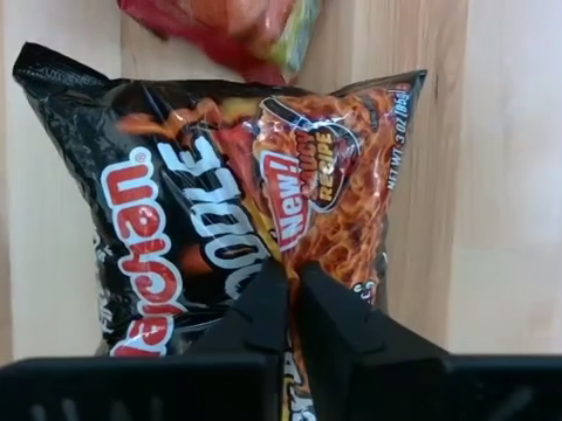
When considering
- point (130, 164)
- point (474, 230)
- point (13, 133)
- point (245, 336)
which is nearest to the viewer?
point (245, 336)

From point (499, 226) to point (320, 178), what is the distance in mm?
79

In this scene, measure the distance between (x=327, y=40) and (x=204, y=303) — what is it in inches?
3.40

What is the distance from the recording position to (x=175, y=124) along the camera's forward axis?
0.090 meters

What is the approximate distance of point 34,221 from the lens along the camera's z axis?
4.83 inches

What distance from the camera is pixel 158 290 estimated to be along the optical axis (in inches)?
3.75

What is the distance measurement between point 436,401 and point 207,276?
67 mm

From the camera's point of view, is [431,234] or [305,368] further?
[431,234]

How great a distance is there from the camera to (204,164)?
0.092 meters

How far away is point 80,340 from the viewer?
0.134 metres

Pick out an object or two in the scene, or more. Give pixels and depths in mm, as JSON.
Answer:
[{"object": "black Fire Noodle packet", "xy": [230, 199], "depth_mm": 94}]

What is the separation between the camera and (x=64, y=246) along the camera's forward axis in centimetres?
12.6

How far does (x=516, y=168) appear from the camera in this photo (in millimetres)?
133

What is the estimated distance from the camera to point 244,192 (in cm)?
9.3

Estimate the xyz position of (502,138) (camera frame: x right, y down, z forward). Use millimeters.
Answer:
(73, -24, 130)

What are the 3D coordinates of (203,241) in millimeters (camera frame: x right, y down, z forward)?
(-20, 8, 94)

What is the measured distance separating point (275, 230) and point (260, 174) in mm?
14

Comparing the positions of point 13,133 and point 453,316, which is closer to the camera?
point 13,133
